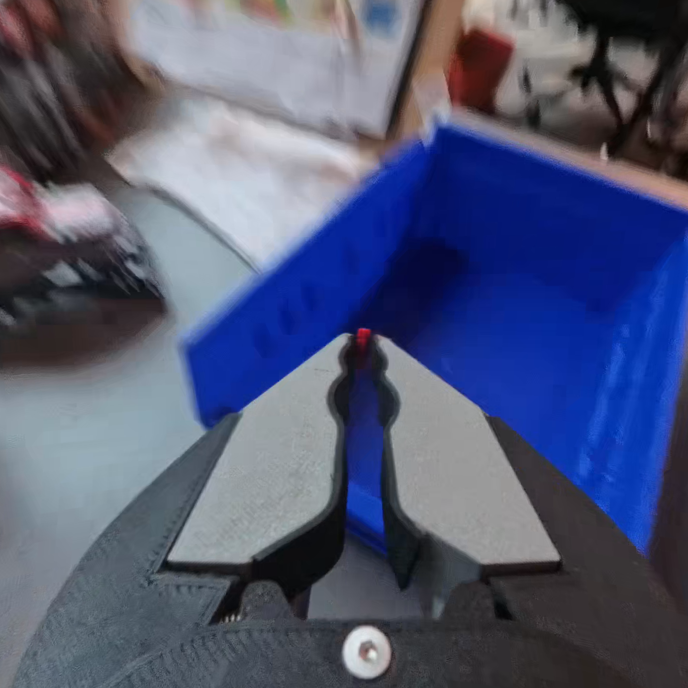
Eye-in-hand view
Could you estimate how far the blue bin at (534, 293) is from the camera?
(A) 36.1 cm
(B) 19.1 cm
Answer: A
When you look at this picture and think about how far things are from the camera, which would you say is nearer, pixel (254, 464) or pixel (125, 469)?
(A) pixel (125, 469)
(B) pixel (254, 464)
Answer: B
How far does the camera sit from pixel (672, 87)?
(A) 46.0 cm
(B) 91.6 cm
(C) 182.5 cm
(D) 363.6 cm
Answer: C
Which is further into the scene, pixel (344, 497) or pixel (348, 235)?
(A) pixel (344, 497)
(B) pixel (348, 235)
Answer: B
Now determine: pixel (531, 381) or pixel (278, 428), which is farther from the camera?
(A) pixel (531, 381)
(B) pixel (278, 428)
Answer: A
